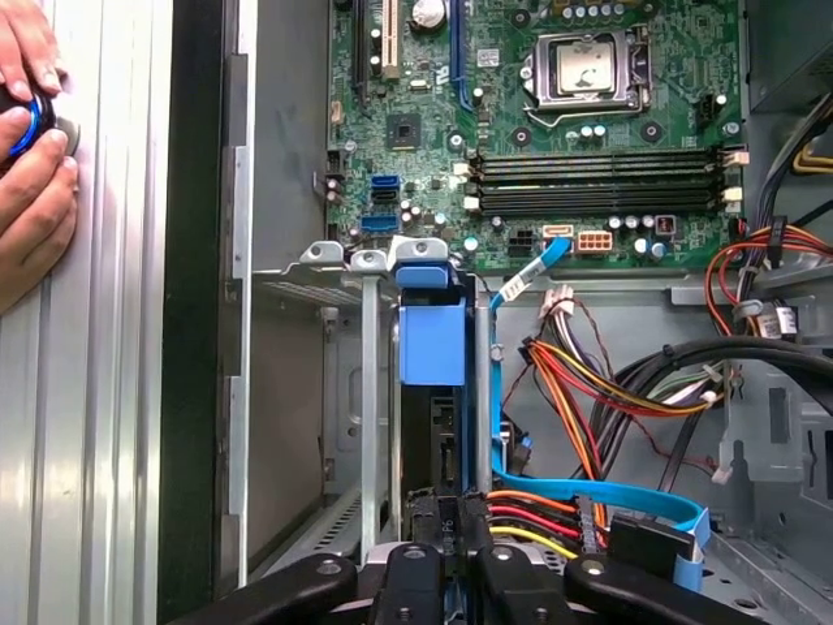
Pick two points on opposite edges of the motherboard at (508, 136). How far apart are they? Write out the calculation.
Real span ~ 24.7 cm
Edge pixels: (328, 136), (741, 136)
Span in the image = 741 - 328 = 413 px
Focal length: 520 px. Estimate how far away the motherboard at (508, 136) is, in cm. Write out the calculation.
Depth = focal length * real span / span in the image = 520 * 24.7 / 413 = 31.1 cm
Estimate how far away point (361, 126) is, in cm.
32.6
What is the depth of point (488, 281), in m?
0.319
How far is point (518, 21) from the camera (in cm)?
31.7
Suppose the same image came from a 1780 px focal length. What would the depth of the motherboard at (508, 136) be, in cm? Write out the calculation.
Depth = focal length * real span / span in the image = 1780 * 24.7 / 413 = 106.5 cm
